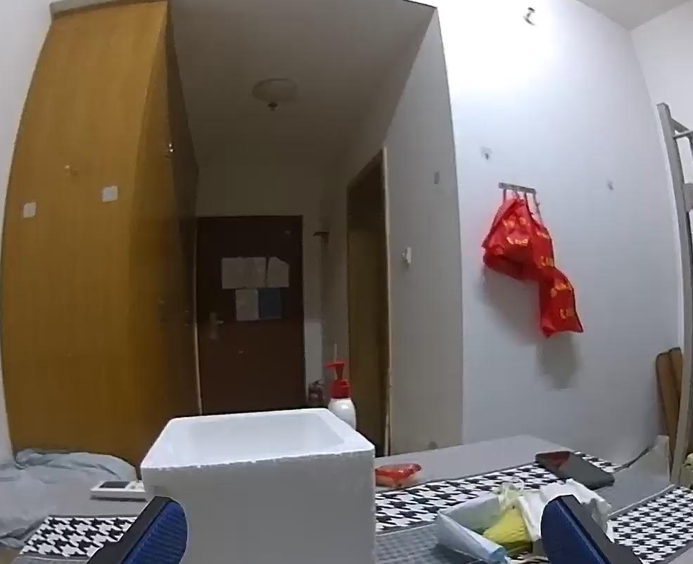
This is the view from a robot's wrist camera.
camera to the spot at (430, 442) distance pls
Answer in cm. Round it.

189 cm

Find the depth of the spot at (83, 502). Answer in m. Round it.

0.51 m

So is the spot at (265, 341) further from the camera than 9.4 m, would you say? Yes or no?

no

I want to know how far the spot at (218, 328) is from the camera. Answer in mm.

3958 mm

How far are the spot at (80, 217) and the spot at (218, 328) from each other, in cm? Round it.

264 cm

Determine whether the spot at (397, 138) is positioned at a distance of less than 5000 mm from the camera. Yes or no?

yes

